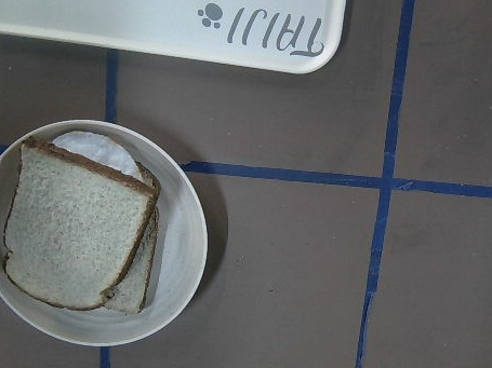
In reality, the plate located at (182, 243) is 0.198m wide.
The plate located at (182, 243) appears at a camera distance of 0.448m.
